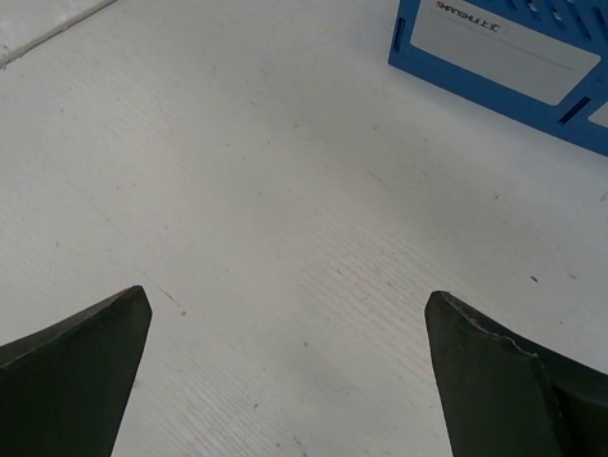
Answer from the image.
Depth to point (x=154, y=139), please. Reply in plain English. 31.5 cm.
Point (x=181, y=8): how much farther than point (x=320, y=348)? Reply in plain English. 5.0 cm, approximately.
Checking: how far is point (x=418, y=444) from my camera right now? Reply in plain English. Roughly 26.9 cm.
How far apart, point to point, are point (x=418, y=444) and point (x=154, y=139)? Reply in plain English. About 23.6 cm.
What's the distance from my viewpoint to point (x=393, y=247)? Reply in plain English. The depth is 29.2 cm.
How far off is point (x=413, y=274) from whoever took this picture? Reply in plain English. About 28.8 cm from the camera.
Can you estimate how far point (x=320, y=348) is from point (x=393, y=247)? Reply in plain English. About 7.1 cm apart.
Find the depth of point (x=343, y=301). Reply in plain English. 28.7 cm, roughly.
